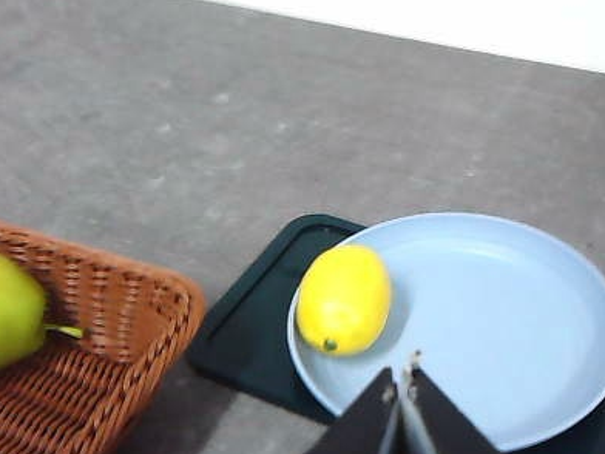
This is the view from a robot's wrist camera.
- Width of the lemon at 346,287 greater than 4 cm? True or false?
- true
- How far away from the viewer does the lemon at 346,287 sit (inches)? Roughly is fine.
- Roughly 15 in.
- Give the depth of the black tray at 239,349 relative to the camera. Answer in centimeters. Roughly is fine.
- Roughly 43 cm from the viewpoint.
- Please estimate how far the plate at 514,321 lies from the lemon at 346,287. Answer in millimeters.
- Around 115 mm.
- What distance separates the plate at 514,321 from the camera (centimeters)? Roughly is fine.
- Roughly 44 cm from the viewpoint.
